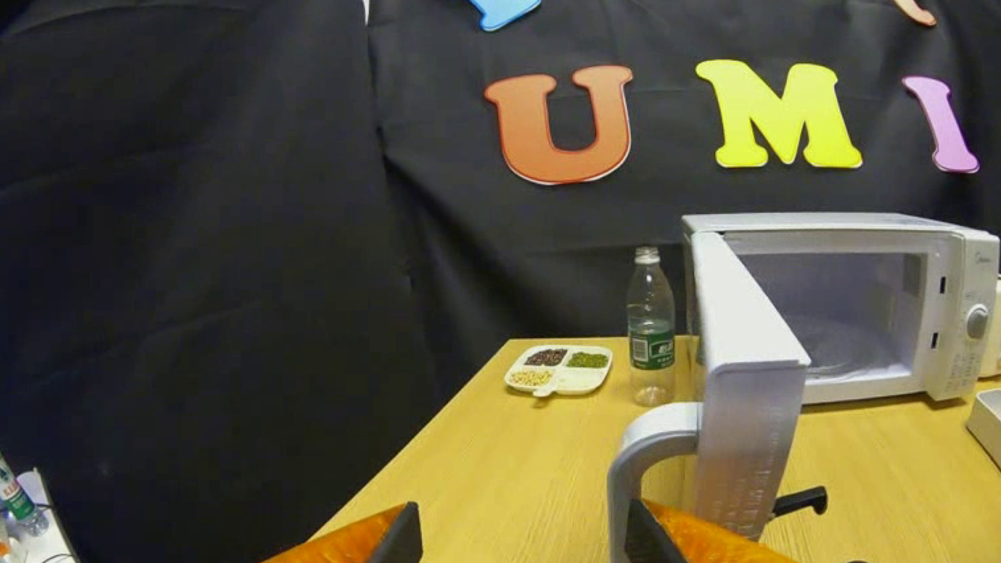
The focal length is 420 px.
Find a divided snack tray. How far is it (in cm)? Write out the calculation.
Position in the image: (545, 372)
Edge pixels: (509, 370), (610, 370)
Size in pixels = 610 − 509 = 101 px
True size ≈ 15.1 cm
Depth = focal length × true size / size in pixels = 420 × 15.1 / 101 = 62.8 cm
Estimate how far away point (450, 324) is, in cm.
89.4
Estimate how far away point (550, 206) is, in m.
0.795
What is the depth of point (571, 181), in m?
0.777
